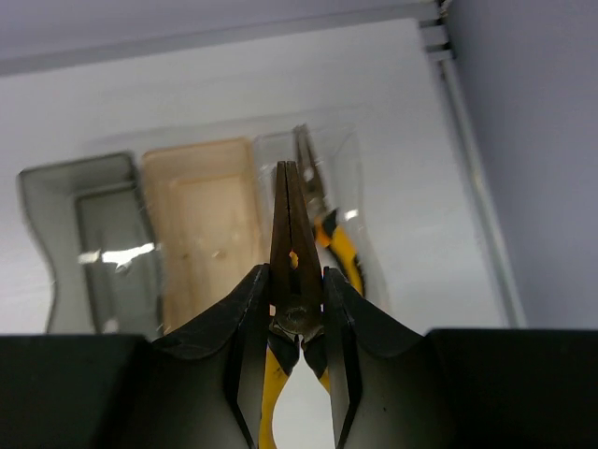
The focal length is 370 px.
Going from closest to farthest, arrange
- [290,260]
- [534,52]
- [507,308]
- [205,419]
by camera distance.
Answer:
1. [205,419]
2. [290,260]
3. [534,52]
4. [507,308]

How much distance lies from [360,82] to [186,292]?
259 millimetres

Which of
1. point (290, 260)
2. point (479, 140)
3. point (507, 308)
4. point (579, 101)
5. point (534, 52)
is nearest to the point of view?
point (290, 260)

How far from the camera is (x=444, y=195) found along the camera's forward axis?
35.7cm

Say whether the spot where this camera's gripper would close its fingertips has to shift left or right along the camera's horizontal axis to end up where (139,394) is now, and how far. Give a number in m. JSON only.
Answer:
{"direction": "left", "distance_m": 0.016}

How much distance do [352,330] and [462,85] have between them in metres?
0.399

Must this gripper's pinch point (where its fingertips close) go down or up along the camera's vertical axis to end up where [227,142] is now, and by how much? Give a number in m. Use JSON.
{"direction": "up", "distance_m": 0.091}

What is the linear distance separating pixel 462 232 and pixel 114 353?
14.40 inches

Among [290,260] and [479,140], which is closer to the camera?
[290,260]

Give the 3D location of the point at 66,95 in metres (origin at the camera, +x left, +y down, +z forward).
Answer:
(0.210, -0.117, 0.334)

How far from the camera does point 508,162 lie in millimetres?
358

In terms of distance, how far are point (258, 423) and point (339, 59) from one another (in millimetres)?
347

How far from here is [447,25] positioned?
0.401 m

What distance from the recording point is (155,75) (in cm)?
34.6

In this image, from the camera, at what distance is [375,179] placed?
0.352m

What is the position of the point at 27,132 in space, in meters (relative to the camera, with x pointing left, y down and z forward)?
(0.240, -0.081, 0.326)

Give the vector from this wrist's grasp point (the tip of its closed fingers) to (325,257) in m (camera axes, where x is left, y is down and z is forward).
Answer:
(-0.024, 0.007, 0.151)

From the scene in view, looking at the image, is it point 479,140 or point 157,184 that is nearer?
point 157,184

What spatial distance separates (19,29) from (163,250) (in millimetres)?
218

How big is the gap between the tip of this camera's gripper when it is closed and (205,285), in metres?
0.190

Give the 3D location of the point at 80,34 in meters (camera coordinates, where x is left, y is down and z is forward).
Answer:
(0.189, -0.166, 0.321)

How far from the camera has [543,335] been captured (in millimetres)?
34

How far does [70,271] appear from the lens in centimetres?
31.2

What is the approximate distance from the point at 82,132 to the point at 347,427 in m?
0.349

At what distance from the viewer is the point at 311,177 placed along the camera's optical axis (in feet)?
0.925

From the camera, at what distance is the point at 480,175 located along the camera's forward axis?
1.248ft

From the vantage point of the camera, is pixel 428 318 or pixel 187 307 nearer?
pixel 187 307
